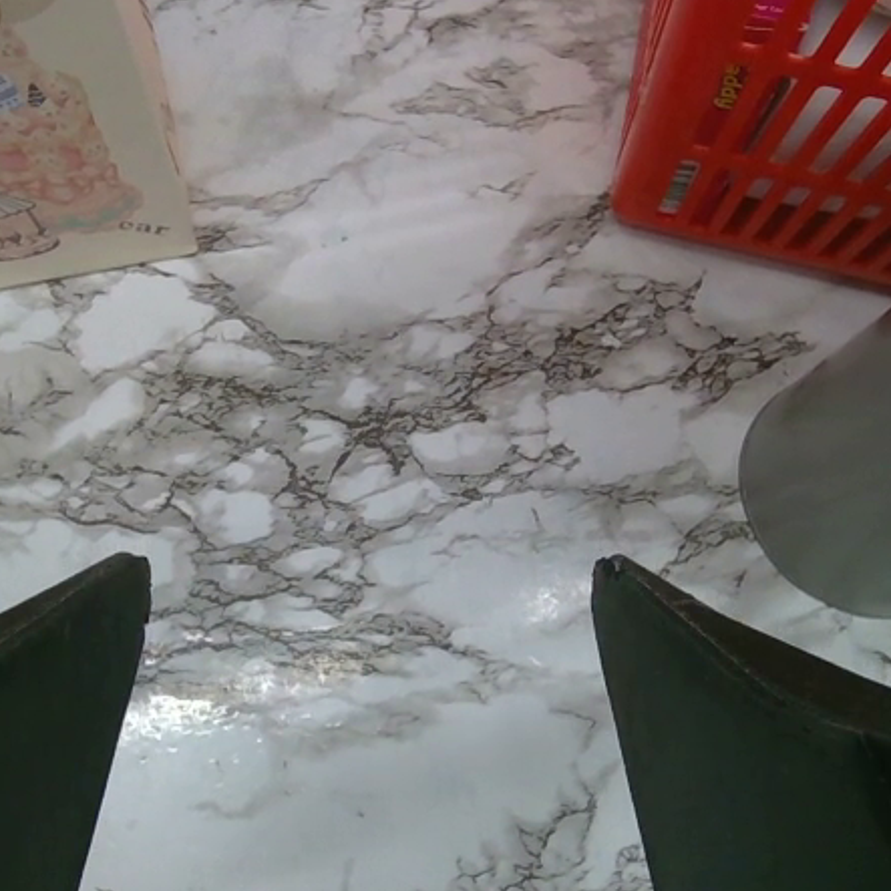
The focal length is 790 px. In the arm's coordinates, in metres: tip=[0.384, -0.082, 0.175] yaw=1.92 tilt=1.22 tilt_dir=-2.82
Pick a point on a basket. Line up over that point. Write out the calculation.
Basket: at (859, 147)
Going straight down, the gripper lands at: (364, 670)
Offset right in the image ~ 0.180 m
Offset up in the image ~ 0.178 m
Image right, in the arm's axes = (cos(yaw), sin(yaw)) = (cos(1.92), sin(1.92)) = (-0.342, 0.940)
Image up, in the arm's axes = (-sin(yaw), cos(yaw)) = (-0.940, -0.342)
Move = offset right * image right + offset up * image up = 0.180 * (-0.342, 0.940) + 0.178 * (-0.940, -0.342) = (-0.229, 0.108) m
Goal = tip + move = (0.384, -0.082) + (-0.229, 0.108) = (0.155, 0.026) m
Length of the move = sqrt((-0.229)**2 + 0.108**2) = 0.253 m
Lined up already (within 0.02 m)? 0.253 >= 0.02, so no
